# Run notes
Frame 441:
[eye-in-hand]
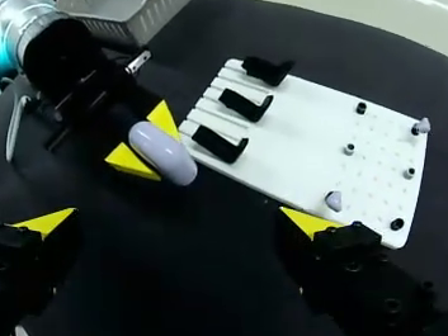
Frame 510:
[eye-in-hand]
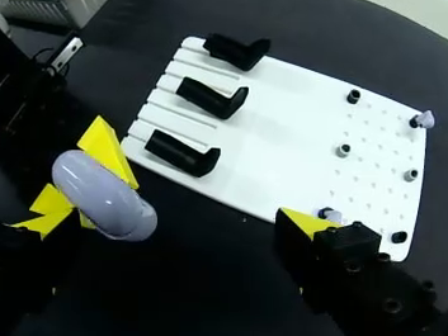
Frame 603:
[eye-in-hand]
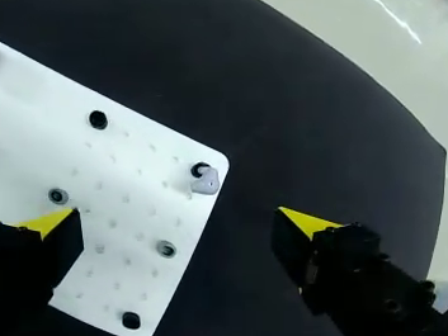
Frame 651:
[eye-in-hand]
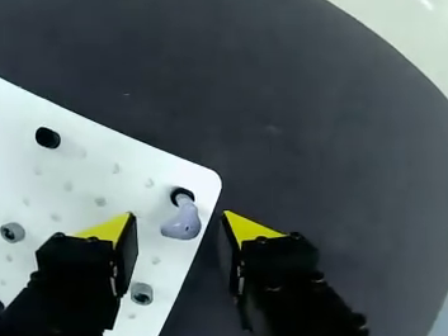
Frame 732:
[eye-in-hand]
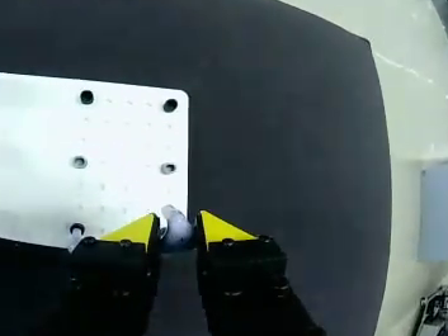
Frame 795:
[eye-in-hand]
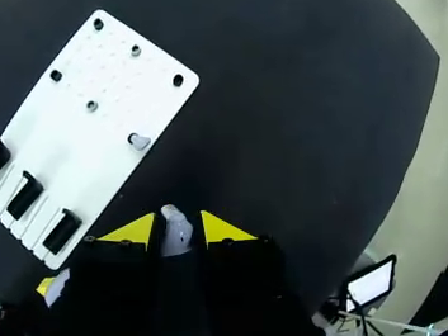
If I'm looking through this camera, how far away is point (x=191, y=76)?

It's roughly 0.285 m from the lens.

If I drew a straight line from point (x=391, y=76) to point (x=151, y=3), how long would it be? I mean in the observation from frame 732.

My estimate is 1.986 m.

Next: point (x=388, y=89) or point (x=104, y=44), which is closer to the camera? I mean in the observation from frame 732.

Point (x=104, y=44) is in front.

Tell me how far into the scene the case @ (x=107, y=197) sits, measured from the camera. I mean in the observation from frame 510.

0.105 m from the camera.

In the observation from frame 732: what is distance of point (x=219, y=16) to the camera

Point (x=219, y=16) sits about 0.296 m away.

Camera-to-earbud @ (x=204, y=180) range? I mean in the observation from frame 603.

It's about 0.161 m away.

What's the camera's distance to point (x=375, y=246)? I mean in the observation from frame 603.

That's 0.075 m.

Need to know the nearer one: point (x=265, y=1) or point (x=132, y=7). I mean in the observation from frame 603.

Point (x=132, y=7) is closest.

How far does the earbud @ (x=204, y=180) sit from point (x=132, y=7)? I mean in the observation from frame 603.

It's about 0.168 m.

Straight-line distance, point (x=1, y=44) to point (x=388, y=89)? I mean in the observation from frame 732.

2.010 m

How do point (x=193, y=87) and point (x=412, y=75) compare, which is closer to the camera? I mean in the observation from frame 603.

It's point (x=193, y=87).

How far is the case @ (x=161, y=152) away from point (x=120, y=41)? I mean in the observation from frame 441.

Just about 0.378 m.

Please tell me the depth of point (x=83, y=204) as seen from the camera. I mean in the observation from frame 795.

I'd say 0.271 m.

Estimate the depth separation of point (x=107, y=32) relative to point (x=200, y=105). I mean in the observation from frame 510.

About 0.065 m.

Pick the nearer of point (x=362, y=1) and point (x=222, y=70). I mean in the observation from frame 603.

That's point (x=222, y=70).

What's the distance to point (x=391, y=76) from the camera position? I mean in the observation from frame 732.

Its depth is about 1.644 m.

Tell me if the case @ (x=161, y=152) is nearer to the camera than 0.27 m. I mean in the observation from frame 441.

yep

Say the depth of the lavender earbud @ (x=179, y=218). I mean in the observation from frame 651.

About 0.113 m.

